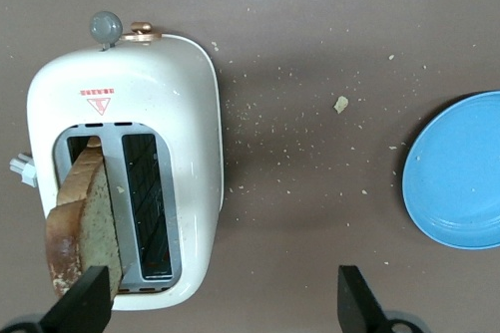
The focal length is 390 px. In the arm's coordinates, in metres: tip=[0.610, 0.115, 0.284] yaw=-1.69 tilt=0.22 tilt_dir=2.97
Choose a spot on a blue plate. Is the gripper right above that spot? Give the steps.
Blue plate: pixel (484, 170)
Spot straight below the gripper: (243, 104)
Offset right in the image ~ 0.288 m
Offset up in the image ~ -0.085 m
Image right, in the arm's axes = (cos(yaw), sin(yaw)) = (cos(-1.69), sin(-1.69)) = (-0.119, -0.993)
Image up, in the arm's axes = (-sin(yaw), cos(yaw)) = (0.993, -0.119)
Move = offset right * image right + offset up * image up = 0.288 * (-0.119, -0.993) + (-0.085) * (0.993, -0.119) = (-0.119, -0.276) m
New position = tip + move = (0.610, 0.115) + (-0.119, -0.276) = (0.491, -0.161) m
Distance to move = sqrt((-0.119)**2 + (-0.276)**2) = 0.301 m
Lined up (within 0.02 m)? 0.301 >= 0.02, so no
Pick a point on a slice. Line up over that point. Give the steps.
Slice: pixel (81, 240)
Spot straight below the gripper: (243, 104)
Offset right in the image ~ -0.095 m
Offset up in the image ~ -0.029 m
Image right, in the arm's axes = (cos(yaw), sin(yaw)) = (cos(-1.69), sin(-1.69)) = (-0.119, -0.993)
Image up, in the arm's axes = (-sin(yaw), cos(yaw)) = (0.993, -0.119)
Move = offset right * image right + offset up * image up = -0.095 * (-0.119, -0.993) + (-0.029) * (0.993, -0.119) = (-0.017, 0.098) m
New position = tip + move = (0.610, 0.115) + (-0.017, 0.098) = (0.593, 0.213) m
Distance to move = sqrt((-0.017)**2 + 0.098**2) = 0.099 m
Already lined up (within 0.02 m)? 0.099 >= 0.02, so no
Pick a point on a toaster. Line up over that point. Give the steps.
Toaster: pixel (139, 91)
Spot straight below the gripper: (243, 104)
Offset right in the image ~ -0.069 m
Offset up in the image ~ 0.051 m
Image right, in the arm's axes = (cos(yaw), sin(yaw)) = (cos(-1.69), sin(-1.69)) = (-0.119, -0.993)
Image up, in the arm's axes = (-sin(yaw), cos(yaw)) = (0.993, -0.119)
Move = offset right * image right + offset up * image up = -0.069 * (-0.119, -0.993) + 0.051 * (0.993, -0.119) = (0.059, 0.062) m
New position = tip + move = (0.610, 0.115) + (0.059, 0.062) = (0.669, 0.177) m
Distance to move = sqrt(0.059**2 + 0.062**2) = 0.086 m
Already lined up (within 0.02 m)? 0.086 >= 0.02, so no
